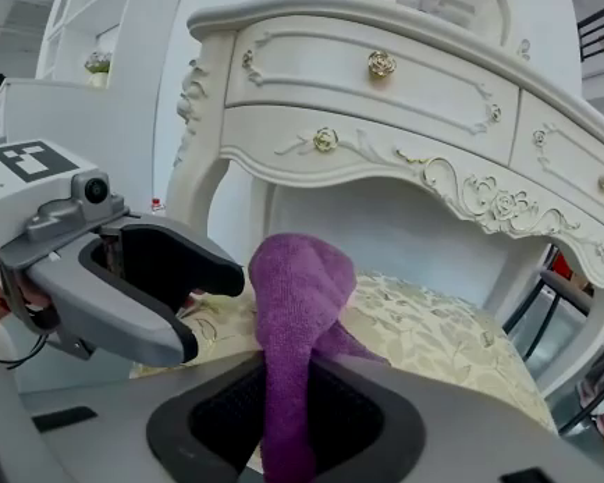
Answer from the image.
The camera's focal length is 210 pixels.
distance from camera to the seat at (453, 334)? Report lengths in centimeters. Just the number.
16.9

Next, the distance between the cloth at (299, 293) and the seat at (453, 334). Report lengths in centimeters. Just the number.
17.1

The cloth at (299, 293): less than 22 centimetres from camera? Answer yes or no.
yes

